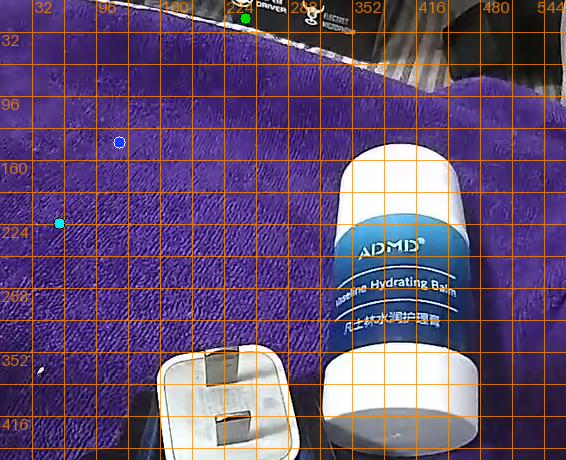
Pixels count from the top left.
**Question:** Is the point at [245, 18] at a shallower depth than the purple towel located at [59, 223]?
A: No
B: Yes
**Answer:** A

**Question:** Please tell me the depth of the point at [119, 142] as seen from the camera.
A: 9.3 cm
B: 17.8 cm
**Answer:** B

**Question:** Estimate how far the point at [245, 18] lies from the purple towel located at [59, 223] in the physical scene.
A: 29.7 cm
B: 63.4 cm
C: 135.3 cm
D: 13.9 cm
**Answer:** D

